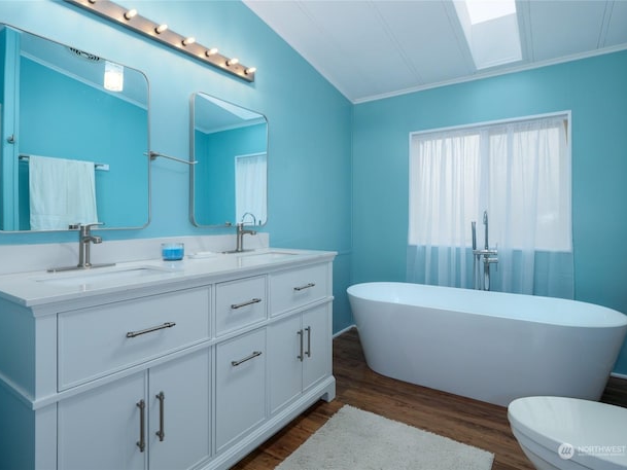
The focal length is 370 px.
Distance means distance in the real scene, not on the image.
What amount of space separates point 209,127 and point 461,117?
7.32ft

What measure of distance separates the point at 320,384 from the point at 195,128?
169cm

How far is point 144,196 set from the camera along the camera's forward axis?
1837 millimetres

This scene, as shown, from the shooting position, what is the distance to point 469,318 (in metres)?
2.26

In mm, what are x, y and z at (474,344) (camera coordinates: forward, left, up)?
(2278, -994, -676)

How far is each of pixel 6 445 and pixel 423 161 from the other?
3.34m

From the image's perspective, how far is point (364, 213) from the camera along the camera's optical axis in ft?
12.4

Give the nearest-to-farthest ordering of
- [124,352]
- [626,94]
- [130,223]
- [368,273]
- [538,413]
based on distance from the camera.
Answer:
1. [124,352]
2. [538,413]
3. [130,223]
4. [626,94]
5. [368,273]

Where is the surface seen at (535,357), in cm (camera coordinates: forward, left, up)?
(212, -128, -70)

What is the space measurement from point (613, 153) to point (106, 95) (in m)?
3.27

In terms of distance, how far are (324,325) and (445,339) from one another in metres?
0.80

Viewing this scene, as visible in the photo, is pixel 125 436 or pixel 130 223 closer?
pixel 125 436

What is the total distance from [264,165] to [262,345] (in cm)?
135

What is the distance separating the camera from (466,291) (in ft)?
9.80

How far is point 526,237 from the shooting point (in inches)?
116

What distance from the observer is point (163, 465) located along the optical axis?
1304 millimetres

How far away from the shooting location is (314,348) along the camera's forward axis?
2.14 metres

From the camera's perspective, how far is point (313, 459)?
1.71 m

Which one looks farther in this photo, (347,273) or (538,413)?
(347,273)

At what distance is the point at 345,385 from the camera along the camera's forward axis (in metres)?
2.52

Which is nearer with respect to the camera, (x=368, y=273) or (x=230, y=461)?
(x=230, y=461)

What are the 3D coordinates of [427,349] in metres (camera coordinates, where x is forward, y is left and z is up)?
(2.44, -0.76, -0.76)

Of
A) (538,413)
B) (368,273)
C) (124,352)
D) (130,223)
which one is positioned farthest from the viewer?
(368,273)
